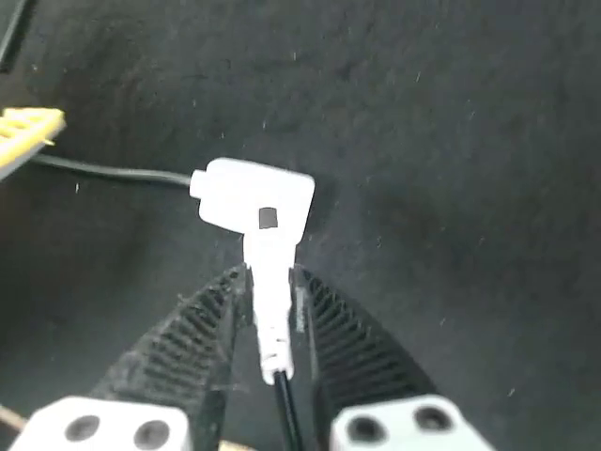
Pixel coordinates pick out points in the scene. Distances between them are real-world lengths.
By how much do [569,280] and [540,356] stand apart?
0.148 feet

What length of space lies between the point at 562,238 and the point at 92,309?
24.4cm

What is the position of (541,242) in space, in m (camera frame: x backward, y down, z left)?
(-0.218, 0.012, -0.125)

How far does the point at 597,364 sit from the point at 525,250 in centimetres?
8.3

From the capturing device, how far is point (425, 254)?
0.717 feet

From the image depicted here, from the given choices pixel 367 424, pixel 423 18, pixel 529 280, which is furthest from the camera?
pixel 529 280

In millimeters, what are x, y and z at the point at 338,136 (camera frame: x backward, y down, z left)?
(-204, -40, -21)

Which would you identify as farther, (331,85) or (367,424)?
(331,85)

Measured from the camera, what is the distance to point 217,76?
0.20 metres

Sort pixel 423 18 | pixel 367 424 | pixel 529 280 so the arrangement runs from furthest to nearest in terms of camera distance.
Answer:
pixel 529 280, pixel 423 18, pixel 367 424

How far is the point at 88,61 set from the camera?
0.20 metres

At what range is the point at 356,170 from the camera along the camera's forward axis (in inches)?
8.18

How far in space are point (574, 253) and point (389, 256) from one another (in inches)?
3.75

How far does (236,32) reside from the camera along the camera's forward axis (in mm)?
192

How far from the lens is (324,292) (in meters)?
0.12

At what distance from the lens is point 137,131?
202 mm

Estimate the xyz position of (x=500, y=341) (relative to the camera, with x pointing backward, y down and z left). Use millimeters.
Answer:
(-231, 66, -110)

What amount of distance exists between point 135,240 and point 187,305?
0.389 ft

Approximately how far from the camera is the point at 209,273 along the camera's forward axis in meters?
0.22

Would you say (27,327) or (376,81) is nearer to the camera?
(376,81)

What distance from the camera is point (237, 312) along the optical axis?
0.12m

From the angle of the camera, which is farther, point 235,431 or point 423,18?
point 235,431

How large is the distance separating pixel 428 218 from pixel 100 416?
176 mm
